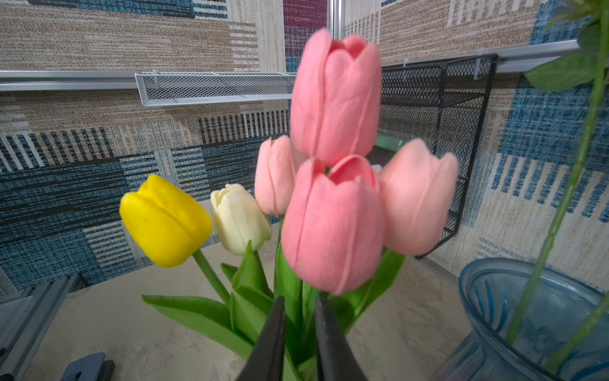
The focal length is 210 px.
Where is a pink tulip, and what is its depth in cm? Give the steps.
Location: (337, 88)
Edges: (293, 94), (379, 102)
Size in the image = √((379 - 293)² + (102 - 94)²) = 86 px
Physical size ≈ 3.3 cm
Depth = focal length · physical size / size in the image = 210 · 3.3 / 86 = 8.1 cm
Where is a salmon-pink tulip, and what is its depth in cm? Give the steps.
Location: (280, 160)
Edges: (270, 214), (283, 135)
Size in the image = √((283 - 270)² + (214 - 135)²) = 80 px
Physical size ≈ 4.3 cm
Depth = focal length · physical size / size in the image = 210 · 4.3 / 80 = 11.3 cm
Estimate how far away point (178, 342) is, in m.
0.362
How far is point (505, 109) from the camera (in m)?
0.344
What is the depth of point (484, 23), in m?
0.338
